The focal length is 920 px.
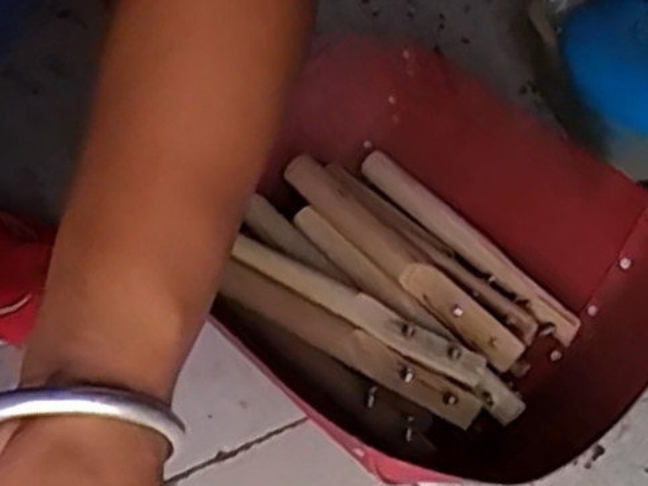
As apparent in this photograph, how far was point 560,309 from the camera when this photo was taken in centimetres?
51.6

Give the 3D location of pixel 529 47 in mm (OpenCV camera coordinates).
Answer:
(173, -164, 760)

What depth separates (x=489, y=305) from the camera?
0.51m

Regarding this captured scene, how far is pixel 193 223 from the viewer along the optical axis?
0.29 metres

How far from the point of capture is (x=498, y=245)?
1.829ft

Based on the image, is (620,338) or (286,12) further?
(620,338)

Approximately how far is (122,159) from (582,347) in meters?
0.33

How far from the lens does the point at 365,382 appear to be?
47.0 centimetres

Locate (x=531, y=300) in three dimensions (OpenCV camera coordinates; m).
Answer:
(0.120, 0.033, 0.522)

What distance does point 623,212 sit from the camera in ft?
1.69

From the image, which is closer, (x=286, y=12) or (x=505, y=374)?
(x=286, y=12)

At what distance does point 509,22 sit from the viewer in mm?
799

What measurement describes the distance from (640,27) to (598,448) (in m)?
0.31

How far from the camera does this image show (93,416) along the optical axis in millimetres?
247

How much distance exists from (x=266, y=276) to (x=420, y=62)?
0.19 metres

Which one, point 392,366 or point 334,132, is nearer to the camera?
point 392,366

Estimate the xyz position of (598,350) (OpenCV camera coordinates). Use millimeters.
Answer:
(160, 62, 522)

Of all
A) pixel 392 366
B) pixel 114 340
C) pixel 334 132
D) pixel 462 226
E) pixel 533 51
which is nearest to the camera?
pixel 114 340

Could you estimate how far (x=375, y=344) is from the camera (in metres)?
0.48

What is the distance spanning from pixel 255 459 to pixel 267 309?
0.08 metres

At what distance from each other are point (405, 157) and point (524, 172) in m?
0.08

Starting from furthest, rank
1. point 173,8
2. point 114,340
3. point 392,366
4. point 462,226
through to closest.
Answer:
point 462,226, point 392,366, point 173,8, point 114,340

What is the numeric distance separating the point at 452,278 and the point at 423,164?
93mm
